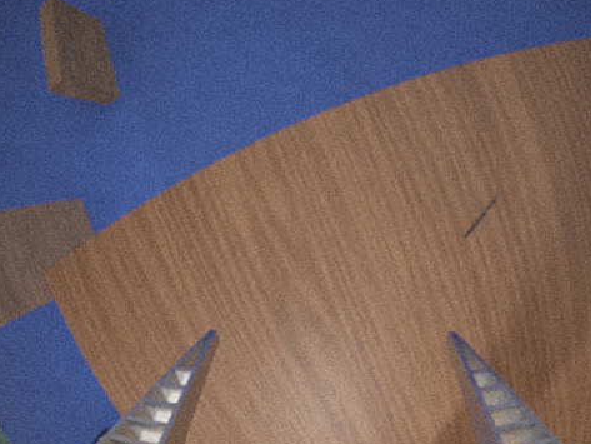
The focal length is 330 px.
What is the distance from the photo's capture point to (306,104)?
4.172 ft

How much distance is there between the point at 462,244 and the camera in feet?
1.117

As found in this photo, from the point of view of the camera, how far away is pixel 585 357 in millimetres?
321

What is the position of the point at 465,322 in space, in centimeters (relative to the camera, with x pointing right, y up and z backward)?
(20.4, -11.8, -34.9)

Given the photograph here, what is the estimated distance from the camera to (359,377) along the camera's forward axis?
0.380 metres

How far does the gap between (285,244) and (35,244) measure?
4.402 feet

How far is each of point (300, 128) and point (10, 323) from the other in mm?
2728

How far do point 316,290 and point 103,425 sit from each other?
2.342m

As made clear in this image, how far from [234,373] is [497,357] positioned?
354 mm

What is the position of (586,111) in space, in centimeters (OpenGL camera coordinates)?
(36.1, 15.5, -29.0)

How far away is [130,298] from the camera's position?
421 millimetres

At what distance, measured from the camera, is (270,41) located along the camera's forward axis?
1262mm

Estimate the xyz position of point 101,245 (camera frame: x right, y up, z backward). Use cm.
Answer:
(-27.7, -2.7, -41.9)

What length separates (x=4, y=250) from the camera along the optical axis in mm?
957

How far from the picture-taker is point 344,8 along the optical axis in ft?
3.917

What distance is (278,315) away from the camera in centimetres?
38.7

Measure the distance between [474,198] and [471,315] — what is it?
142mm
